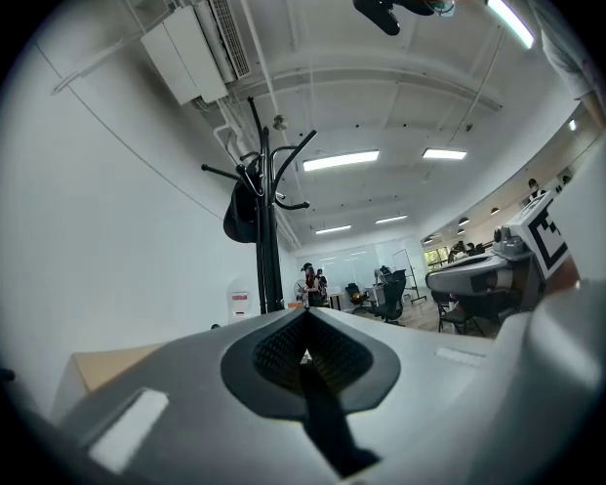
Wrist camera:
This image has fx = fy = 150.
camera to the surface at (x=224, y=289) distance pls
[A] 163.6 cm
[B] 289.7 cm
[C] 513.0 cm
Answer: [A] 163.6 cm
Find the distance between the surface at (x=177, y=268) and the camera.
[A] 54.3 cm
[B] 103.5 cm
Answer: [B] 103.5 cm
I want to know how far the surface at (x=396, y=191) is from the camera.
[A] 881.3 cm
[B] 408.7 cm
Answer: [B] 408.7 cm
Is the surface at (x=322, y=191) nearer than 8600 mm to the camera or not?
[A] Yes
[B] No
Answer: [A] Yes
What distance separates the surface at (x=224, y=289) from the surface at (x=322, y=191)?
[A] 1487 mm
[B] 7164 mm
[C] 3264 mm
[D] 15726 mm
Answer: [C] 3264 mm
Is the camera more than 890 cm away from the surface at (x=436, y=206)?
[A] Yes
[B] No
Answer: [B] No
